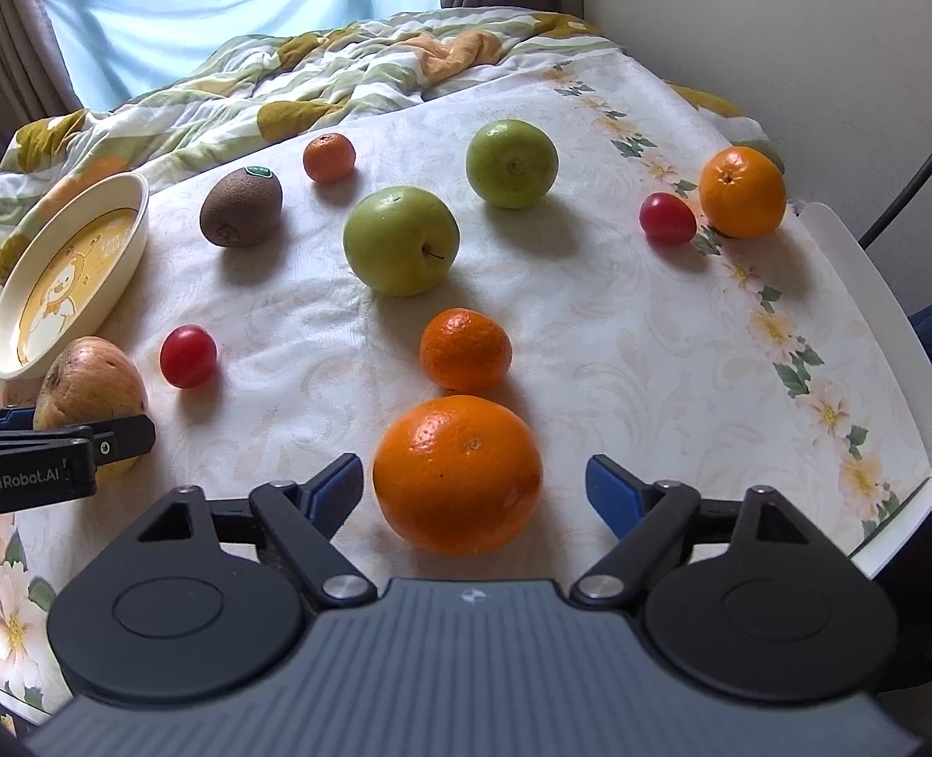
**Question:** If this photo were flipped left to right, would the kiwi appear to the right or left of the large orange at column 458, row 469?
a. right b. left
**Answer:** a

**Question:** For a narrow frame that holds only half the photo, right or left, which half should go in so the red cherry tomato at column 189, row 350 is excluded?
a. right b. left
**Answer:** a

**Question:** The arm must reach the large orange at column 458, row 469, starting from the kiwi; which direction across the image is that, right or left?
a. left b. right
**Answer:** b

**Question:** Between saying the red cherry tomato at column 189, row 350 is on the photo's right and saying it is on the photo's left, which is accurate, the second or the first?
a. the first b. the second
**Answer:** b

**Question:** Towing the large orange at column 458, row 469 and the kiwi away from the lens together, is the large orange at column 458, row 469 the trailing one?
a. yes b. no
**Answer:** a

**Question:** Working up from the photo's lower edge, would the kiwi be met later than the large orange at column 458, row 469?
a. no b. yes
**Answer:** b

